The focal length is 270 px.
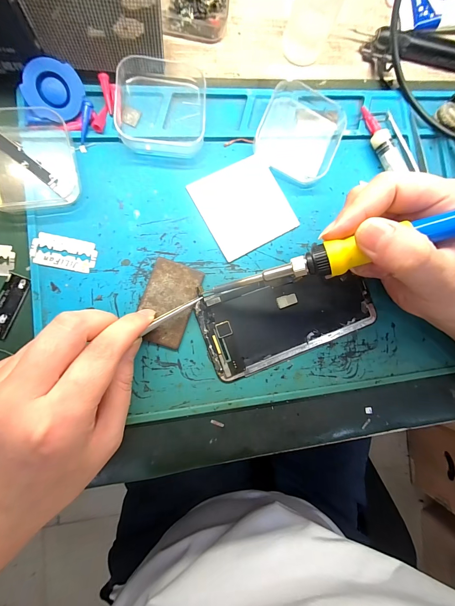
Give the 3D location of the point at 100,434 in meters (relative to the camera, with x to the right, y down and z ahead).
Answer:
(-0.074, 0.077, 0.156)

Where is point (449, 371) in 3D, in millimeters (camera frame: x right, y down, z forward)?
(188, 58, 227)

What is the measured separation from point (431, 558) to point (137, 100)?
1.465m

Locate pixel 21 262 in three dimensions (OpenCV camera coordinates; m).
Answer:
(-0.145, -0.028, 0.189)

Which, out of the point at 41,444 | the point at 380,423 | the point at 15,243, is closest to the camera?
the point at 41,444

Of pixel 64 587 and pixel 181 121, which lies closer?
pixel 181 121

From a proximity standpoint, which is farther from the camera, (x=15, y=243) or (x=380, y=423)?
(x=380, y=423)

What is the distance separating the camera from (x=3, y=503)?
13.4 centimetres

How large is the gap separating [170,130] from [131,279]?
117mm

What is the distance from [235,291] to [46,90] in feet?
0.623

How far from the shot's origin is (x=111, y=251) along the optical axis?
0.196 m

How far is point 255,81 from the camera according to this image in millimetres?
224

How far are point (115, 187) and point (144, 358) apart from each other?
12.9 cm

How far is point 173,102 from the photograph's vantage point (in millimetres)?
207

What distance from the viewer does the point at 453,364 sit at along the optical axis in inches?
8.92

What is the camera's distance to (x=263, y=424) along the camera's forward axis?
205 millimetres

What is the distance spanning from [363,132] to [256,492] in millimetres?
444

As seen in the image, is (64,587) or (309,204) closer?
(309,204)

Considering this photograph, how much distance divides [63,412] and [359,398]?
0.680 feet

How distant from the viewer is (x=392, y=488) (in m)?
1.037

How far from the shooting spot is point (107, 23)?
173 millimetres

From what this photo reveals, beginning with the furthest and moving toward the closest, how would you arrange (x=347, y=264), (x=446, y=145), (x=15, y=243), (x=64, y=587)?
(x=64, y=587), (x=446, y=145), (x=15, y=243), (x=347, y=264)

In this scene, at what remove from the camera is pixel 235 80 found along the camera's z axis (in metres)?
0.223
